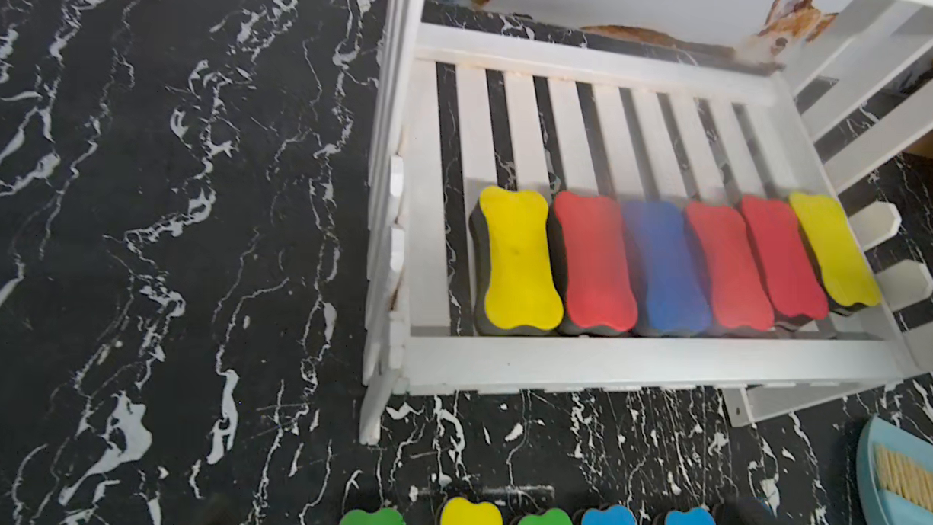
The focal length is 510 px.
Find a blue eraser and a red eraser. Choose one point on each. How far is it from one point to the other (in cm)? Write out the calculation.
Blue eraser: at (670, 289), depth ≈ 25.2 cm
Red eraser: at (741, 305), depth ≈ 26.0 cm
Difference across the image ≈ 4.0 cm
Depth difference = 26.0 − 25.2 = 0.8 cm
Total distance = √(difference across the image² + depth difference²) = √(4.0² + 0.8²) = 4.1 cm
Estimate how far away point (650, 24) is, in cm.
61.2
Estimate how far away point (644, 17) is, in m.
0.604
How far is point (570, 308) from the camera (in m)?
0.234
